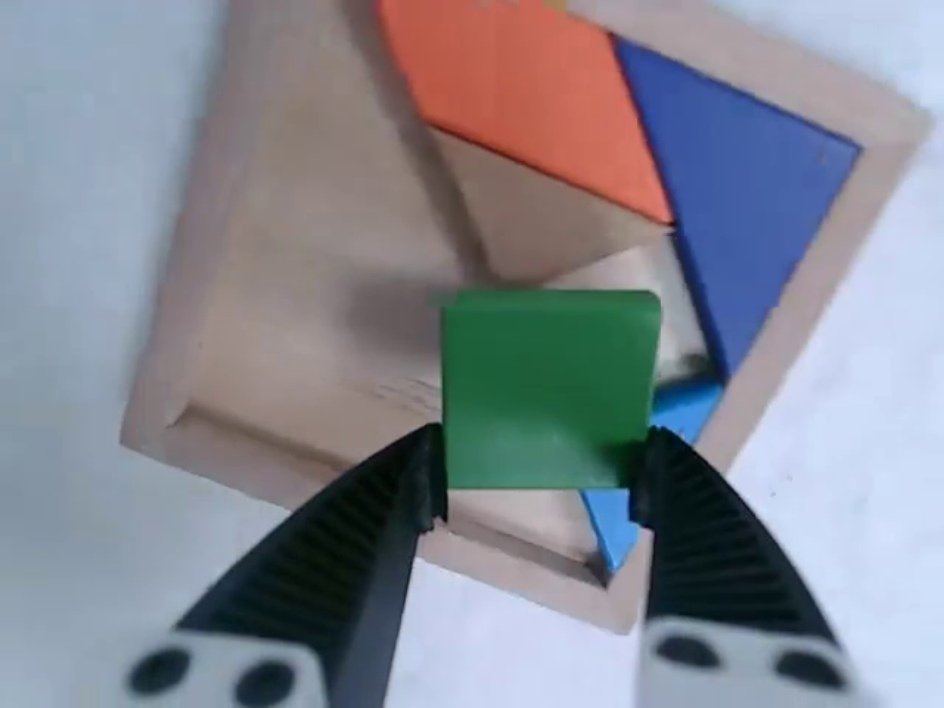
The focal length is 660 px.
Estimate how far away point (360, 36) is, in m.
0.119
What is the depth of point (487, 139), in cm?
11.7
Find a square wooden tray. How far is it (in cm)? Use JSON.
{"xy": [174, 431], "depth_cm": 14.3}
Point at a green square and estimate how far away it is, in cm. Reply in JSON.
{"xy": [549, 387], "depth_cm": 11.4}
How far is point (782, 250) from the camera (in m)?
0.123
